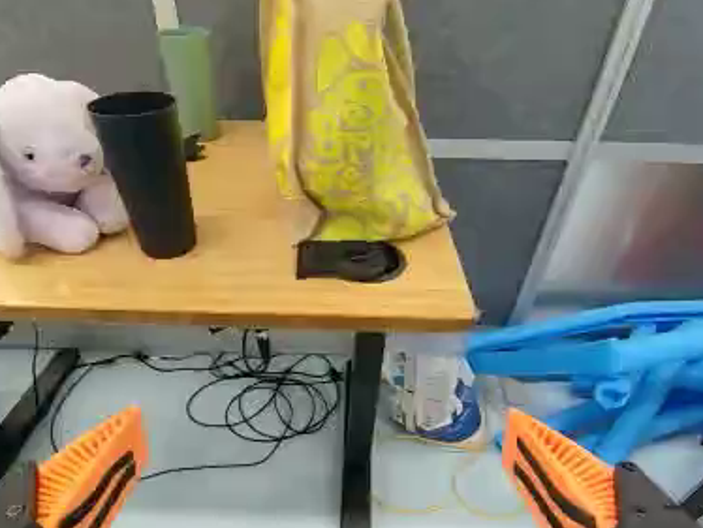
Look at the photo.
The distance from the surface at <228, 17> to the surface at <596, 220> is 0.930 m.
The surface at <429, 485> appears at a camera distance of 1.007 m.
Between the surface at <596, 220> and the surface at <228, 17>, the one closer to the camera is the surface at <228, 17>.
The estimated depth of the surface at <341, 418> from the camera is 1.163 m.
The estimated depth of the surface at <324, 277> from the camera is 0.511 m.
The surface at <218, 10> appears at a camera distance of 0.893 m.
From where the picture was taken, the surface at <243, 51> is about 0.929 m away.
